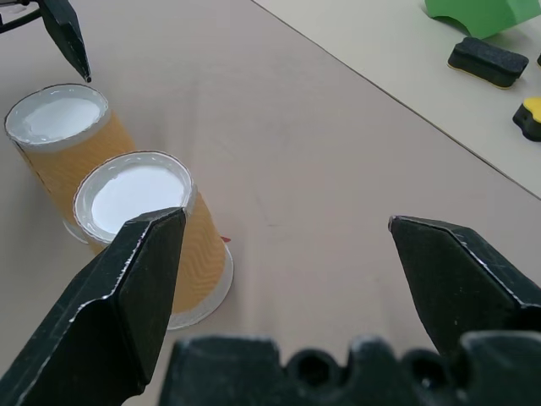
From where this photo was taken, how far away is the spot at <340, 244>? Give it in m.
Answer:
0.227 m
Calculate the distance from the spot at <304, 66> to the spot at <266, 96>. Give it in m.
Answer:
0.069 m
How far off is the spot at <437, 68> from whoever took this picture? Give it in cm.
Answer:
35.7 cm
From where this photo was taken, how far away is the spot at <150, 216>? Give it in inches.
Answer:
3.3 in
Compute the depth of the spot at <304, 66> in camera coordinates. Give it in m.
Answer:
0.364 m
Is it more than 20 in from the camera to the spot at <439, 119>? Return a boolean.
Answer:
false
